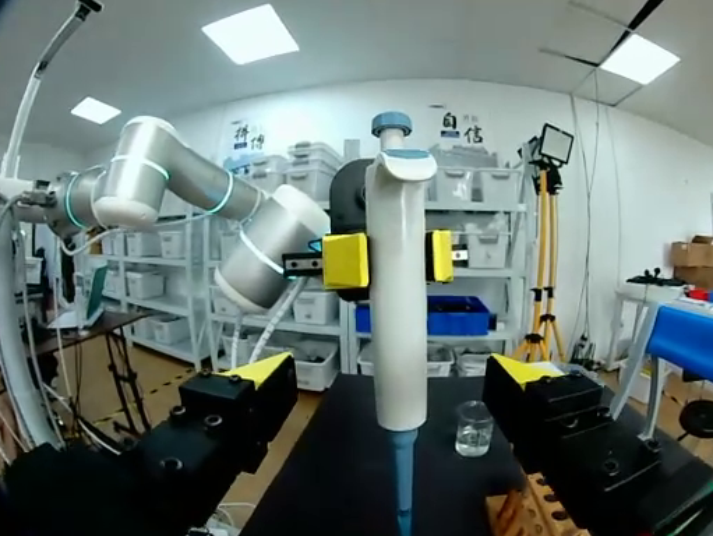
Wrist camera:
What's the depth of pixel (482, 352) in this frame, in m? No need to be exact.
2.13 meters

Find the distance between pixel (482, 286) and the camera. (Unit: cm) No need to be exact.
223 centimeters

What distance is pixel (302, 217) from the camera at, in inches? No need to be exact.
14 inches

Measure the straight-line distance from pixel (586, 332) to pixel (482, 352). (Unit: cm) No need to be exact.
108 centimeters

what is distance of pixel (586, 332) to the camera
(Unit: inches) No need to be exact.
80 inches

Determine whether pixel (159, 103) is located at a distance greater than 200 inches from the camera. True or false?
false

